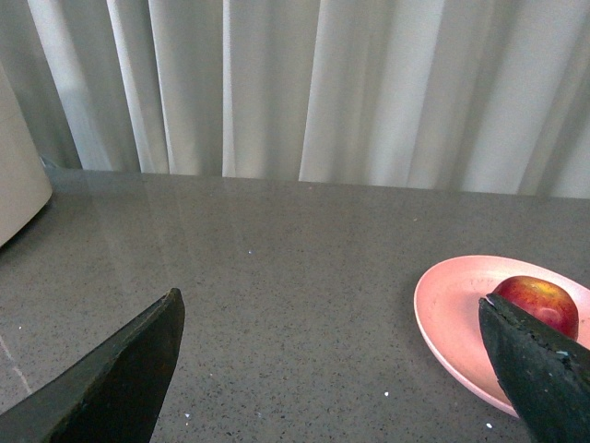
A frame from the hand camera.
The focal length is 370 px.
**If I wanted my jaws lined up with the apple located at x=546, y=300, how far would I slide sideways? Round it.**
0.23 m right

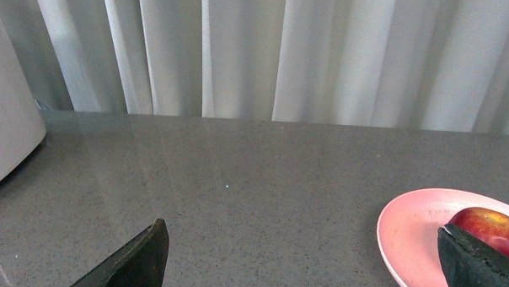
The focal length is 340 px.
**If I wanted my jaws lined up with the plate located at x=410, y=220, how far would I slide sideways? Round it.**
0.18 m right

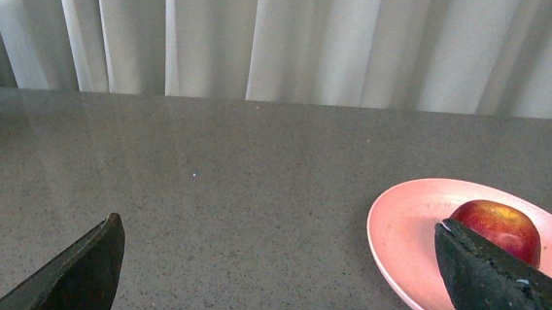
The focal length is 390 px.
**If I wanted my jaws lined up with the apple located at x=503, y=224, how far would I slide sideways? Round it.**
0.23 m right

